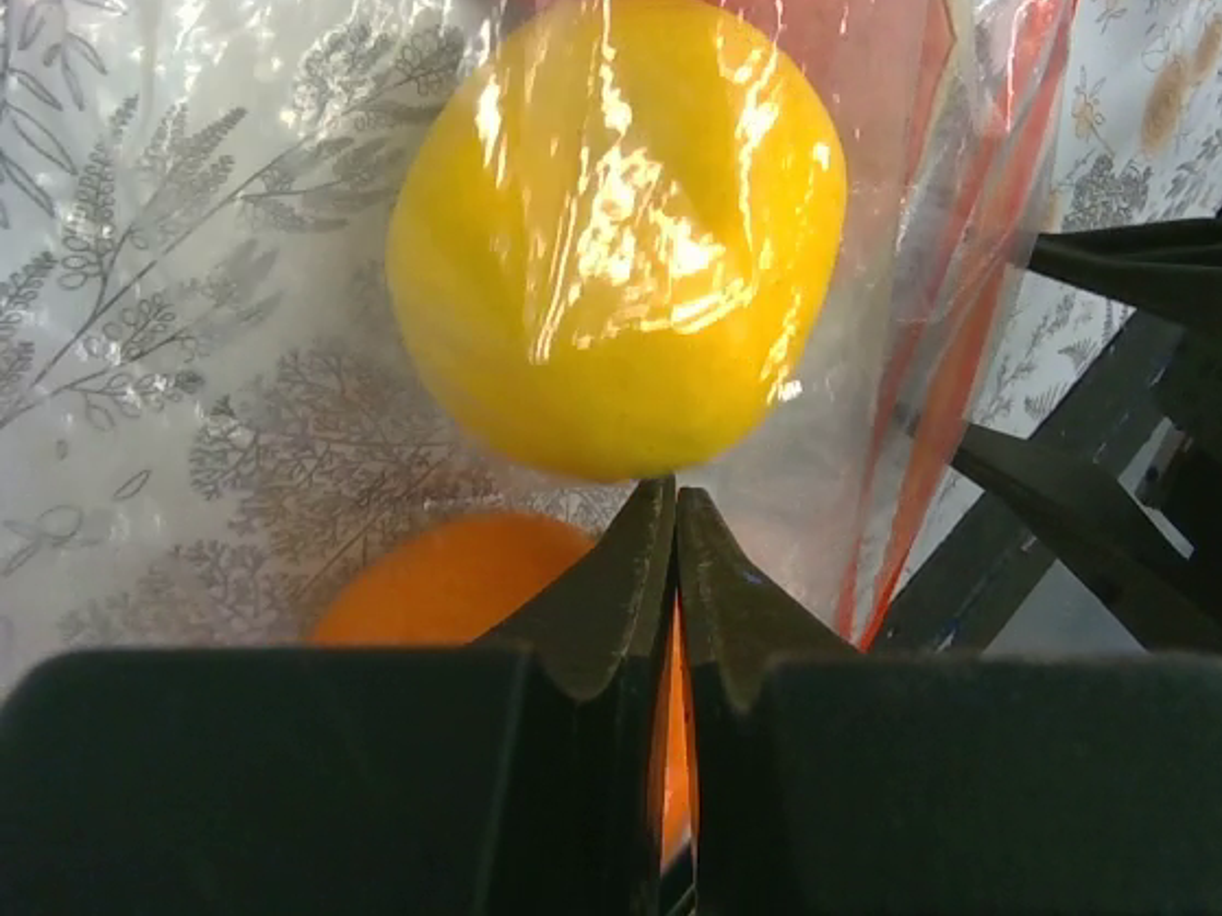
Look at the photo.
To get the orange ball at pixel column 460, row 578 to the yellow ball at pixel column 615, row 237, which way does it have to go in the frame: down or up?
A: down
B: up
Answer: B
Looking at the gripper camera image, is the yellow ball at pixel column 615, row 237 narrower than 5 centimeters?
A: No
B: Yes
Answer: A
